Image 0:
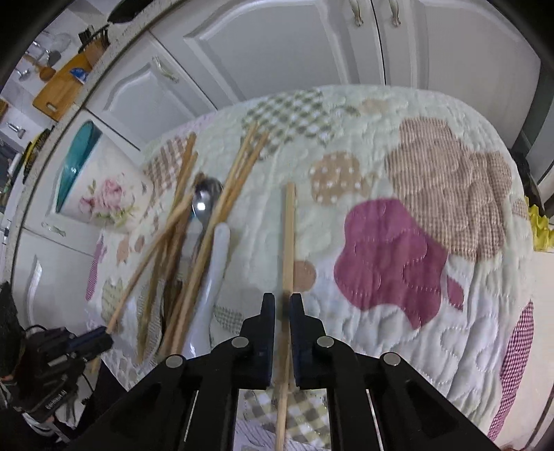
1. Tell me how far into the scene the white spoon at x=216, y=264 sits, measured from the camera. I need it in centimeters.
15.8
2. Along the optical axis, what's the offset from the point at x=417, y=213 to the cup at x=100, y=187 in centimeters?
4.9
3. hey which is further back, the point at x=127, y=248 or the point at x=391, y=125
point at x=127, y=248
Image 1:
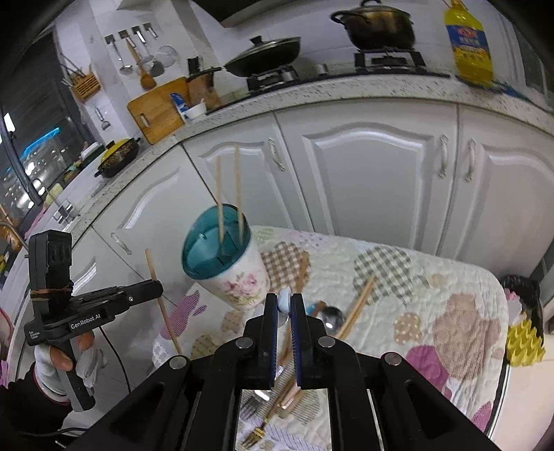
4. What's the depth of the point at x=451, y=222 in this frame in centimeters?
44.5
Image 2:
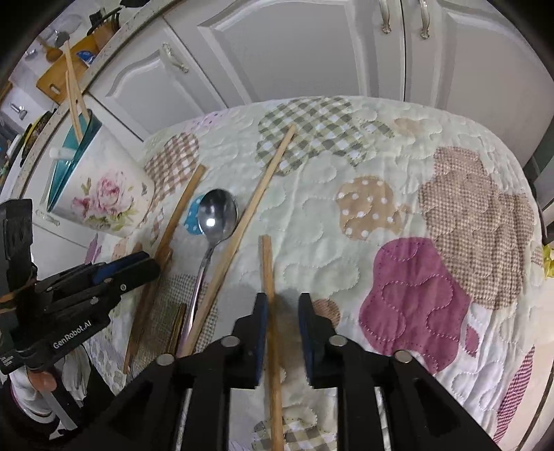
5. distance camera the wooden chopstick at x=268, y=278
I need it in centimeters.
14.1
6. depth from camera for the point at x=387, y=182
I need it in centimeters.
13.5
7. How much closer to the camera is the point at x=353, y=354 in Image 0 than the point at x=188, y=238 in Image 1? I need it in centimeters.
25.7
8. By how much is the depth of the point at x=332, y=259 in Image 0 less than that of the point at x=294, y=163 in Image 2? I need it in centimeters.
3.2
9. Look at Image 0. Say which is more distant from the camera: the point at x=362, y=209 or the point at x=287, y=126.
point at x=287, y=126
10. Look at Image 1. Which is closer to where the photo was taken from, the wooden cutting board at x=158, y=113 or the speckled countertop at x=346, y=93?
speckled countertop
